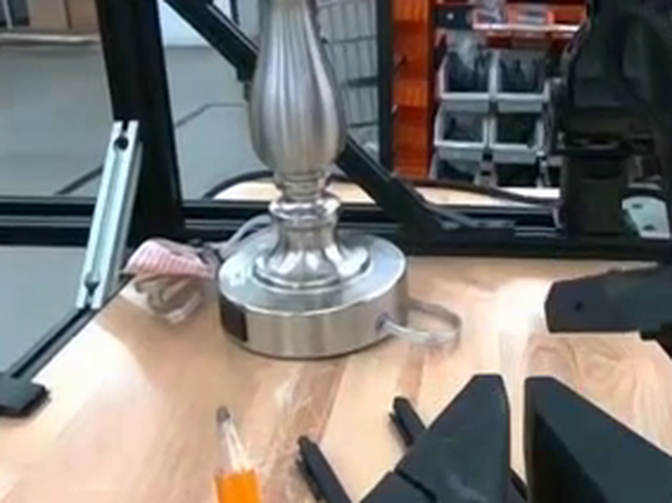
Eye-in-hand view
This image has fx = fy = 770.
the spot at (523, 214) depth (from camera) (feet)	2
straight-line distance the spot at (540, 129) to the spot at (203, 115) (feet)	7
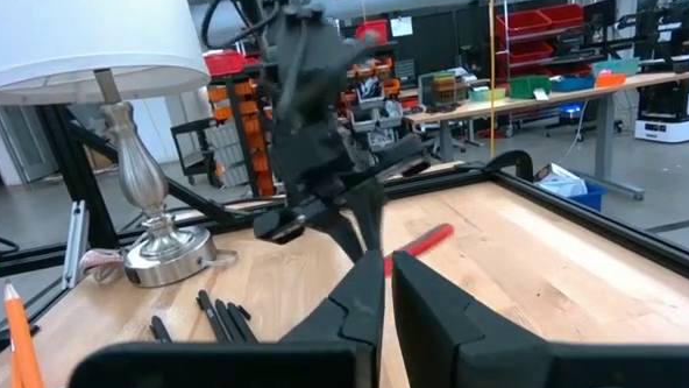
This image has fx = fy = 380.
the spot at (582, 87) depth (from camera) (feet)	7
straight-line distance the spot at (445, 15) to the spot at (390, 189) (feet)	13
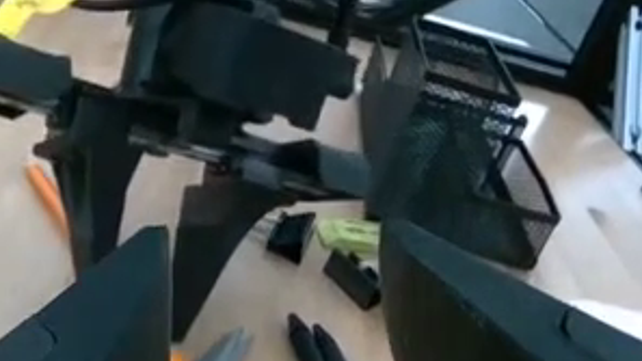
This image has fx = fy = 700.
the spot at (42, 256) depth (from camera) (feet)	1
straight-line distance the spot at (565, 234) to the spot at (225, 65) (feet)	1
